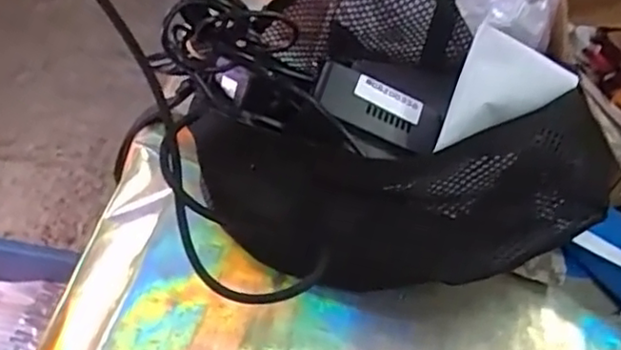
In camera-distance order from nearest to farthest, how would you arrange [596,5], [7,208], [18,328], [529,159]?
[529,159] < [596,5] < [18,328] < [7,208]

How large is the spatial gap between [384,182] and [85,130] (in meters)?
1.118

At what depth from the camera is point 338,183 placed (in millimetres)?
366

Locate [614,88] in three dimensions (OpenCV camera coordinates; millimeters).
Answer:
(204, -58, 446)

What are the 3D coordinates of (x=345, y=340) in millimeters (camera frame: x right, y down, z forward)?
(19, 91, 365)

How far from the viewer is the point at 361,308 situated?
0.385 m

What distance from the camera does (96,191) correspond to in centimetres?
122.0

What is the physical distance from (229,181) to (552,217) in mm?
177

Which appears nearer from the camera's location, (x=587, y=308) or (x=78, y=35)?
(x=587, y=308)

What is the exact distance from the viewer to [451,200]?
0.358m

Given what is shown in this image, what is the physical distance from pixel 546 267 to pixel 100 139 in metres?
1.113

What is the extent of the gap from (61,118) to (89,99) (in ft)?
0.227

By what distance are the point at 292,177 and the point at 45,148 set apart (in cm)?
104.7

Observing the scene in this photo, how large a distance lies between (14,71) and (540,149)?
1.397 m

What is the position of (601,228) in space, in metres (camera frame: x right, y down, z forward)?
(0.169, 0.031, 0.383)

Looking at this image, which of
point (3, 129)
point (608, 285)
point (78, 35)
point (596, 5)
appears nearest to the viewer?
point (608, 285)

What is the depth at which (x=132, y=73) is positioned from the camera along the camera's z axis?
5.225 feet

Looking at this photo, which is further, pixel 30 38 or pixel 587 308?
pixel 30 38

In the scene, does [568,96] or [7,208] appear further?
[7,208]

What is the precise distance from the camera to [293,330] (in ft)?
1.206

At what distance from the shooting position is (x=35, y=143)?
1.314m

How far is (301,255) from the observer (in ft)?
1.235

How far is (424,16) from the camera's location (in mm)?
417
